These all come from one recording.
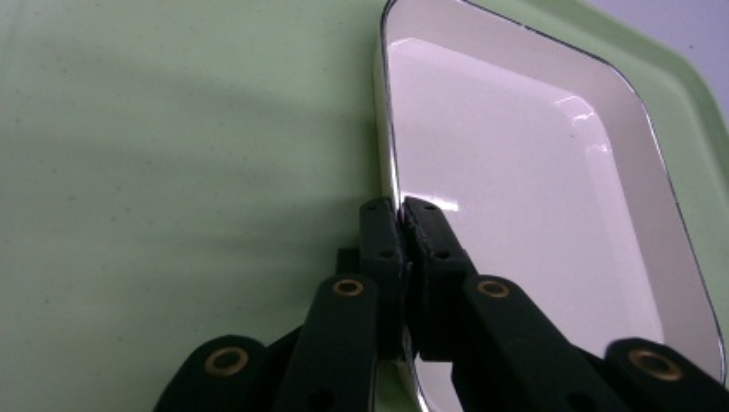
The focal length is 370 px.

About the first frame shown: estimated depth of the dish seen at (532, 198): 16.1cm
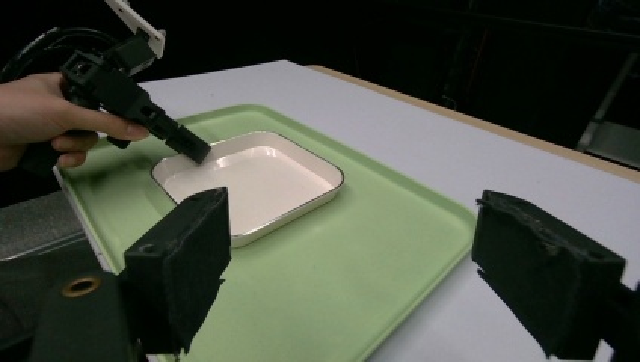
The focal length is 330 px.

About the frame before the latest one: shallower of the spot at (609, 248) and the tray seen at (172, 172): The tray seen at (172, 172)
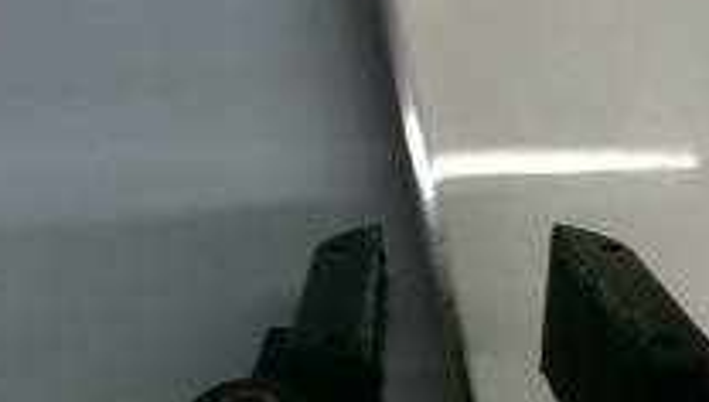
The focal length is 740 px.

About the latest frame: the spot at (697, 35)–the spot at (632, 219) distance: 4.6cm
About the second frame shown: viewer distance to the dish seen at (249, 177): 35.1cm
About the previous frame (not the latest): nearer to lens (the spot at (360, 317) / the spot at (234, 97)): The spot at (360, 317)
